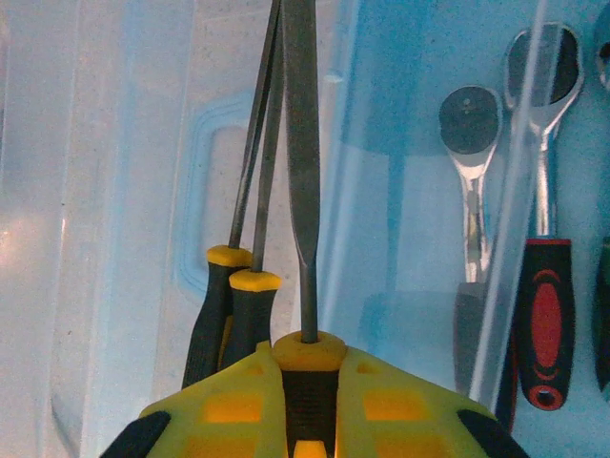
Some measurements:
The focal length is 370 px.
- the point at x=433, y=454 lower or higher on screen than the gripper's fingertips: lower
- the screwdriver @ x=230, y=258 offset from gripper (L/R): left by 0.03m
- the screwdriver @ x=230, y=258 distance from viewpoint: 0.12m
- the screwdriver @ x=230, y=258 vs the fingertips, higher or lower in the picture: higher
